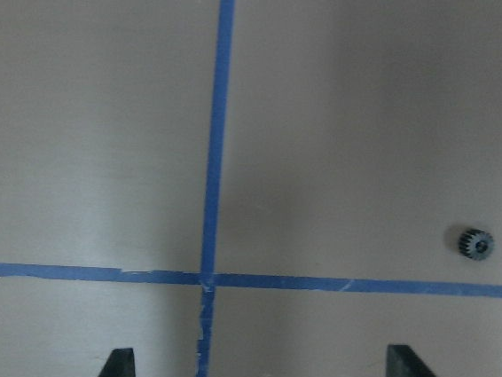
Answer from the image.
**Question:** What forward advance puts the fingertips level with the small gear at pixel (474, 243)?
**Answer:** 5.7in

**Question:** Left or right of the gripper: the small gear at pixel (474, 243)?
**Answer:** Right

